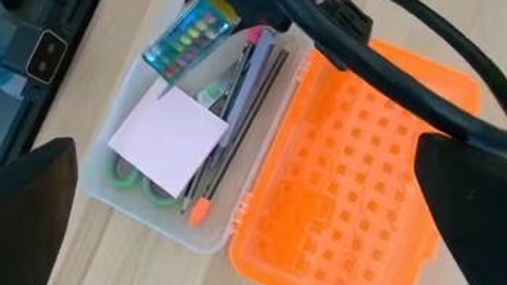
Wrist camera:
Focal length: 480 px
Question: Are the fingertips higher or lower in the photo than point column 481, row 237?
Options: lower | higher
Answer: higher

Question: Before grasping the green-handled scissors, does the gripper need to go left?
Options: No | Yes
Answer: Yes

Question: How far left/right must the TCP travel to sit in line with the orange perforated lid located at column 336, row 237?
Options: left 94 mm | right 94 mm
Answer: right 94 mm

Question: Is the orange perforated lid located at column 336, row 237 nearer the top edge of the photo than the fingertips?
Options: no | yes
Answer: no

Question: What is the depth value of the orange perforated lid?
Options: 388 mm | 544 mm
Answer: 388 mm

